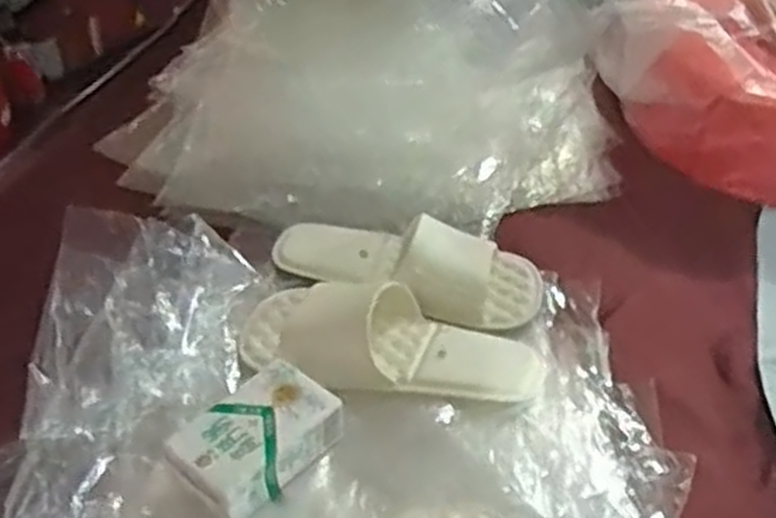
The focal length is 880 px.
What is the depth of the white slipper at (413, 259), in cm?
75.0
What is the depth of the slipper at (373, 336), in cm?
68.0
